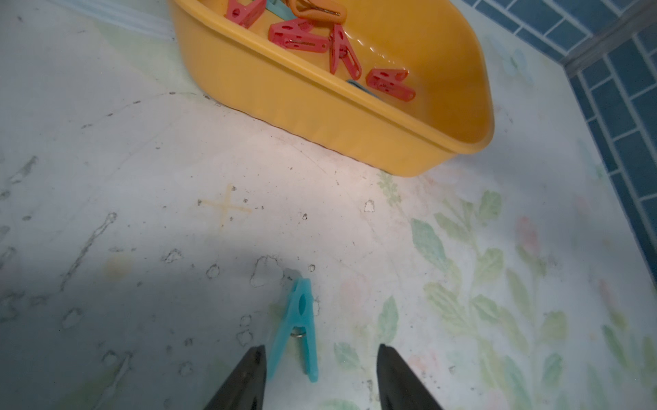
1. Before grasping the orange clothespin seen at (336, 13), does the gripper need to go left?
nope
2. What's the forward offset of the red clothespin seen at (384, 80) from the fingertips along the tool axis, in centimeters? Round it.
21 centimeters
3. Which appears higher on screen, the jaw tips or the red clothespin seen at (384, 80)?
the red clothespin seen at (384, 80)
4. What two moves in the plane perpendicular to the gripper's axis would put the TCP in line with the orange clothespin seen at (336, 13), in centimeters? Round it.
1 centimeter to the right and 15 centimeters up
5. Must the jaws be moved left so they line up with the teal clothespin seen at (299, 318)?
yep
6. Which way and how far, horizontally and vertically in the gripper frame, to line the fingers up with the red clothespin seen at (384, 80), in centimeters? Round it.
6 centimeters to the right / 10 centimeters up
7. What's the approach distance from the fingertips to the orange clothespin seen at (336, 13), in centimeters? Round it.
22 centimeters
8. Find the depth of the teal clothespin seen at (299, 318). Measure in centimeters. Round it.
14 centimeters
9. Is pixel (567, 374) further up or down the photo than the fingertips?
down
